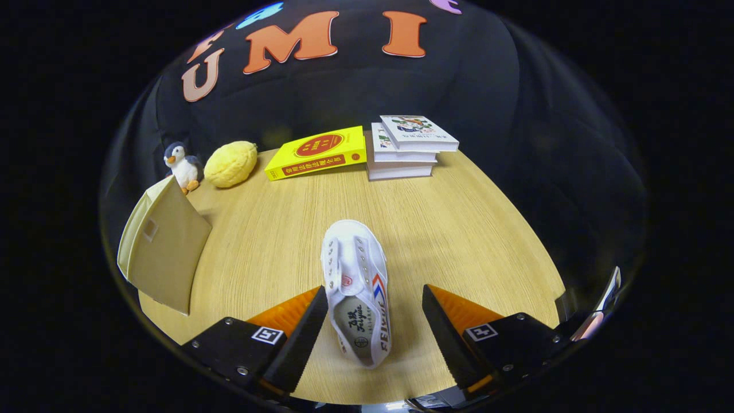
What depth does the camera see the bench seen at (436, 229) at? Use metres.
0.319

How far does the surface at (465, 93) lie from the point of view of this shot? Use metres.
0.525

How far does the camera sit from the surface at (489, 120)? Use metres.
0.591

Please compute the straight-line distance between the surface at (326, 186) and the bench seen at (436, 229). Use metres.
0.264

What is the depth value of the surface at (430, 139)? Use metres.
0.394

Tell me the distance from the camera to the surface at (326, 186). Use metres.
0.423

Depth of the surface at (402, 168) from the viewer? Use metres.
0.430

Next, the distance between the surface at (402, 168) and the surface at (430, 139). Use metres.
0.105

